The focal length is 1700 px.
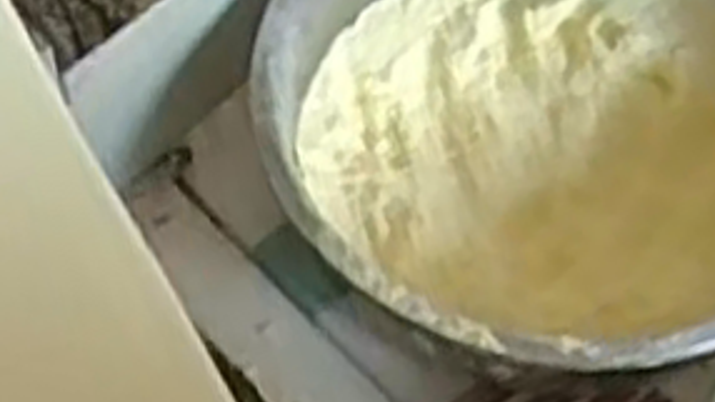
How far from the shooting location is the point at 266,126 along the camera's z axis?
0.61 metres

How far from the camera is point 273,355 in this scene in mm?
633

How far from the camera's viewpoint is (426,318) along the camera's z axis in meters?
0.56

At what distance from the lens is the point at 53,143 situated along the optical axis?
1.297 ft

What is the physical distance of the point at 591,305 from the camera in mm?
620

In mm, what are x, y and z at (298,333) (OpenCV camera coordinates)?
(-22, 49, 638)

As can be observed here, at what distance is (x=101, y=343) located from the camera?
41.4 cm

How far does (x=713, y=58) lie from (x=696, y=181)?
0.169 feet

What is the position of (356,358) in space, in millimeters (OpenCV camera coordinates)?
(-1, 60, 653)

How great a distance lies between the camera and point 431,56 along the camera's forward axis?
2.282 ft

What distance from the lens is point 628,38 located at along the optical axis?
0.69 metres

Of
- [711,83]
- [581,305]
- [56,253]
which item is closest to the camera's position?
[56,253]

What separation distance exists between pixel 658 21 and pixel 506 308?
0.477 ft

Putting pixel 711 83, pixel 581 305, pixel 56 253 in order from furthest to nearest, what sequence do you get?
pixel 711 83, pixel 581 305, pixel 56 253

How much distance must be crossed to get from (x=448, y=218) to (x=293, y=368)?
90 millimetres

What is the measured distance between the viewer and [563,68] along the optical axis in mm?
692

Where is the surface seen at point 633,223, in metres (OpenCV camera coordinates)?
(0.107, 0.009, 0.668)

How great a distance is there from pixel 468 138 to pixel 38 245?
310 mm

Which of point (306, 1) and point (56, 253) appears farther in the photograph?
point (306, 1)

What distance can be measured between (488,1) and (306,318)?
154 millimetres

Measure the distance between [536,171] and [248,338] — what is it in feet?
0.45

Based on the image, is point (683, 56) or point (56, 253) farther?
point (683, 56)
